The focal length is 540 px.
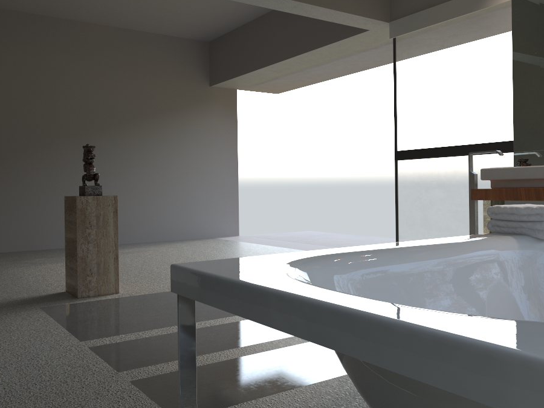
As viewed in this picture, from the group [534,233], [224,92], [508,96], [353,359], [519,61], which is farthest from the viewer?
[224,92]

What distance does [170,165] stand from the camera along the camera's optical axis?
7.80 metres

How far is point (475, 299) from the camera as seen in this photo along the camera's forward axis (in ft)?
6.74

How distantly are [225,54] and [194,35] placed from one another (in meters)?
0.54

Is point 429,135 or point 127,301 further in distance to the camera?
point 429,135

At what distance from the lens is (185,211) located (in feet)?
26.1

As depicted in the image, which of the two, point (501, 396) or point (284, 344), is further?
point (284, 344)

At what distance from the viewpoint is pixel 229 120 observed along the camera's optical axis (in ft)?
27.4

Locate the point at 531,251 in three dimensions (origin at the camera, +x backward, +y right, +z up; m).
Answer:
(-2.30, 1.10, -0.20)

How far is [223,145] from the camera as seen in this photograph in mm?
8308

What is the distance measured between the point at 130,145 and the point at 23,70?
1.65 metres

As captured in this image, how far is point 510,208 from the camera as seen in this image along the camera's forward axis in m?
2.44

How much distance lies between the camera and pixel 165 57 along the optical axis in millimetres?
7727

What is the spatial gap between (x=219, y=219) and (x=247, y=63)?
2.44m

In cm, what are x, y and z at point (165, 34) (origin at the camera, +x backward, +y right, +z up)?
(-769, -155, 246)

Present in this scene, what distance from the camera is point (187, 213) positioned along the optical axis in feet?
26.1

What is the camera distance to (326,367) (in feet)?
7.17

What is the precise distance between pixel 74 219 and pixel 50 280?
3.30 ft

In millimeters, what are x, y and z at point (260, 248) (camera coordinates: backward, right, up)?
(-6671, -140, -548)

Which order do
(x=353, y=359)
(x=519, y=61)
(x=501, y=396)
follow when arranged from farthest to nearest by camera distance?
(x=519, y=61) > (x=353, y=359) > (x=501, y=396)

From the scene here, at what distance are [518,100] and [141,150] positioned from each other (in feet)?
16.7

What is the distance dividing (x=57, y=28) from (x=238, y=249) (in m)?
3.72

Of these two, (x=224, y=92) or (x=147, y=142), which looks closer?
(x=147, y=142)
